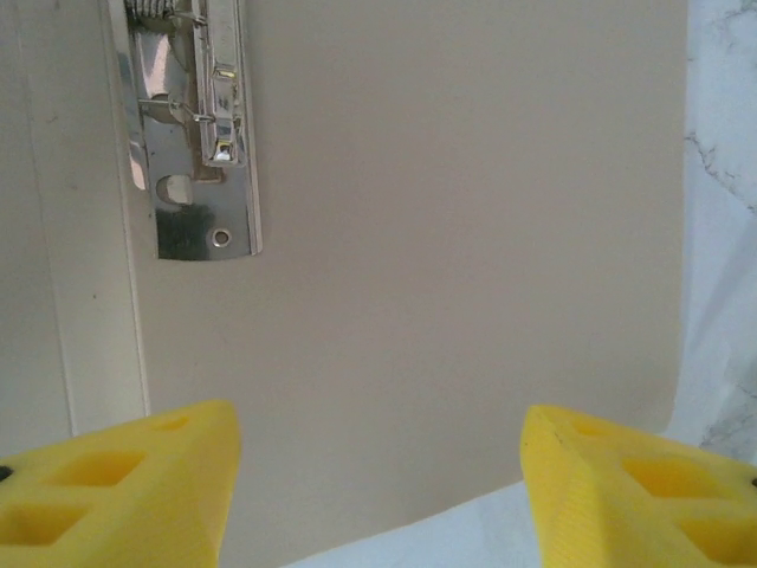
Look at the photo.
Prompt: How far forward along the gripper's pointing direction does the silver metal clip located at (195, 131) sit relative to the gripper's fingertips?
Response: 6.7 centimeters forward.

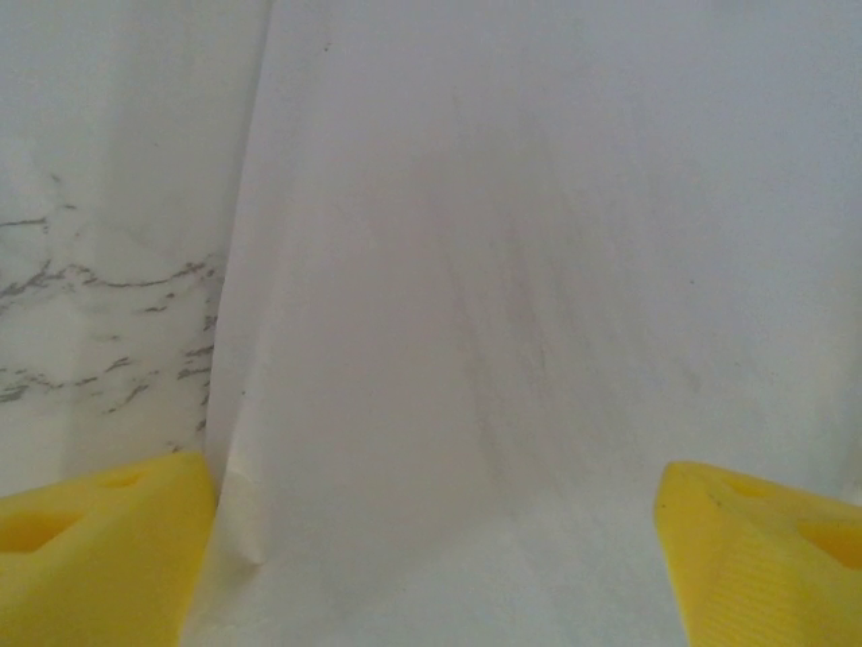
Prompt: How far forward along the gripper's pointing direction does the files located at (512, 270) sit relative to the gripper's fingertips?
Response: 3.8 centimeters forward.

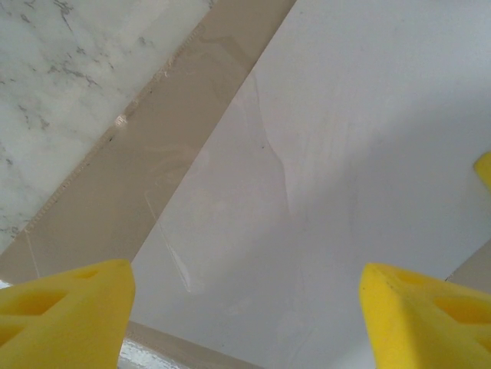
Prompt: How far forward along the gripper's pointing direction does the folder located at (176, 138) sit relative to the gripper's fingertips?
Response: 8.8 centimeters forward.

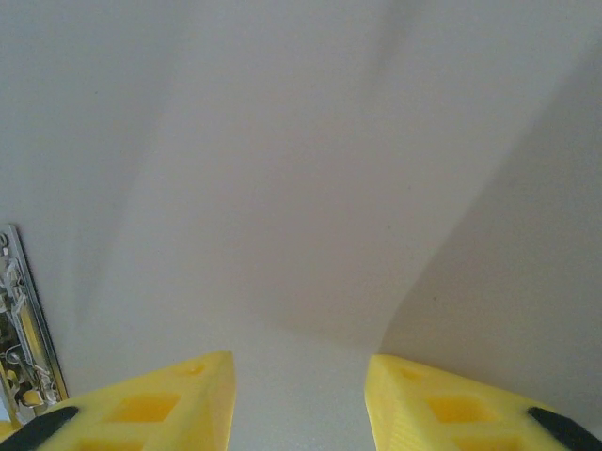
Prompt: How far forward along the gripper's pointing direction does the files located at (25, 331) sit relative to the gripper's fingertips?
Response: 6.1 centimeters forward.

